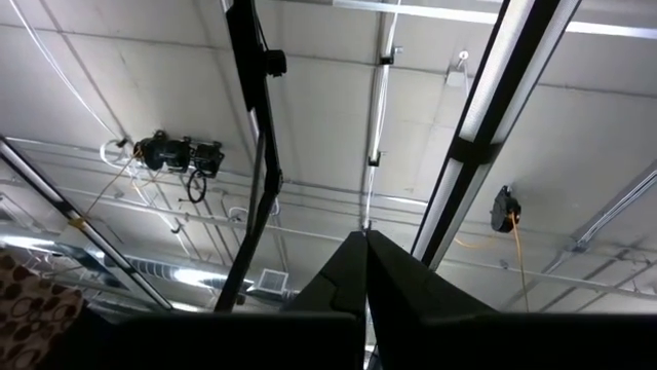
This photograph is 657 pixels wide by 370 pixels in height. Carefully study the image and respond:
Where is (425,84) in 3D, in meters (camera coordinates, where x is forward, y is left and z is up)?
(1.624, -0.465, 0.500)

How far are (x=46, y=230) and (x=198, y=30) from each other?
3083 millimetres

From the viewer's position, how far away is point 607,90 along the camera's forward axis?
1.437 metres

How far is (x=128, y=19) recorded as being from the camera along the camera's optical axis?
167.1cm

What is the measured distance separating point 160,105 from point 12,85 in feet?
3.212

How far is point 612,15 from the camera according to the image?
1194 mm

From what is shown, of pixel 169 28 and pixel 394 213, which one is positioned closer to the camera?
pixel 169 28

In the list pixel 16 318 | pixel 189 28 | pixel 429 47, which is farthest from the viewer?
pixel 16 318

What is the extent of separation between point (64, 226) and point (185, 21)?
2787 millimetres

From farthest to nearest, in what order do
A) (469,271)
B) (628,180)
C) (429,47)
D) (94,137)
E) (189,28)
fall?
(469,271) > (94,137) > (628,180) > (189,28) > (429,47)

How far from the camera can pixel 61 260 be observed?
363.5cm

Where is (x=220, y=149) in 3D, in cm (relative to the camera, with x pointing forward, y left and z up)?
(228.2, 76.0, 25.7)

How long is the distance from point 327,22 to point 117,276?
3655mm

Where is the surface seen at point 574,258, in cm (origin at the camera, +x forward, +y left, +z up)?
(234.1, -173.5, -50.8)

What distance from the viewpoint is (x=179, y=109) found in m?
2.065

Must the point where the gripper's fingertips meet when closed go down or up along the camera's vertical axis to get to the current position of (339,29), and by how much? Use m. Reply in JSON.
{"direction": "up", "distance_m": 0.725}

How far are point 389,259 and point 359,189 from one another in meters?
2.172

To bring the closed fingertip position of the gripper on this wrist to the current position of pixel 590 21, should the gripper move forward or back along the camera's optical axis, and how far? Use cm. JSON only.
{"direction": "forward", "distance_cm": 110.8}

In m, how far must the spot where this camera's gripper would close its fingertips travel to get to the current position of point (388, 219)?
2.366

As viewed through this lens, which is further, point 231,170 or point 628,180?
point 231,170

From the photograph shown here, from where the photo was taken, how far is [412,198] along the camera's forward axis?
7.324 ft

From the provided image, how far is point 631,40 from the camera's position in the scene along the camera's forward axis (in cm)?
128.1

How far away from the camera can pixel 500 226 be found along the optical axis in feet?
6.985

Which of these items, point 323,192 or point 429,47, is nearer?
point 429,47

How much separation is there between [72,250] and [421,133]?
3658 millimetres

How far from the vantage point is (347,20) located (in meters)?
1.449

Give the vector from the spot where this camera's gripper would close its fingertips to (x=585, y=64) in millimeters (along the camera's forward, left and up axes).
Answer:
(1263, -1055, 531)
